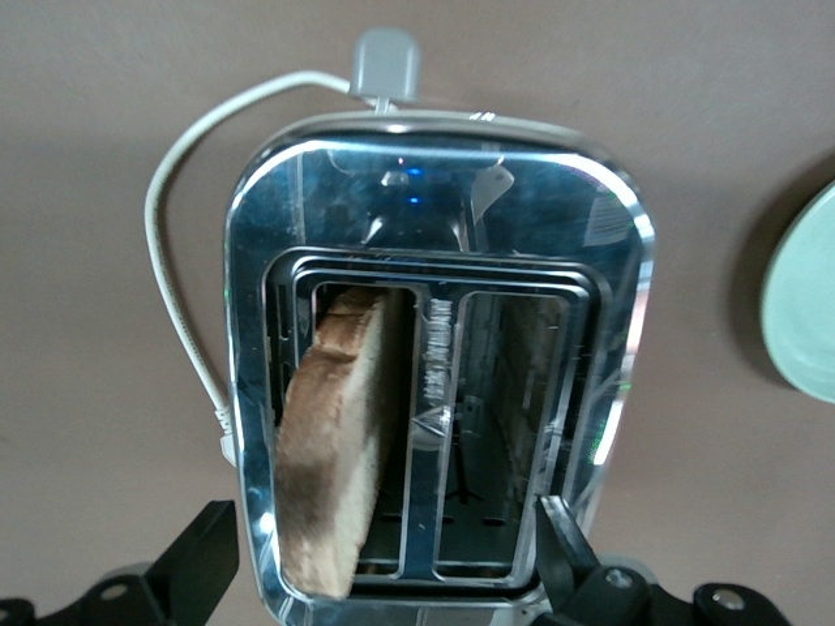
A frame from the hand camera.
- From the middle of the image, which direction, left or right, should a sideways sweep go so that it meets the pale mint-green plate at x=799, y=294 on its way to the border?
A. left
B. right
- B
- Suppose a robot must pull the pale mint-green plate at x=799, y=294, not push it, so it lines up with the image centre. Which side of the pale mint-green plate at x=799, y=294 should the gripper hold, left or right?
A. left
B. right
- A
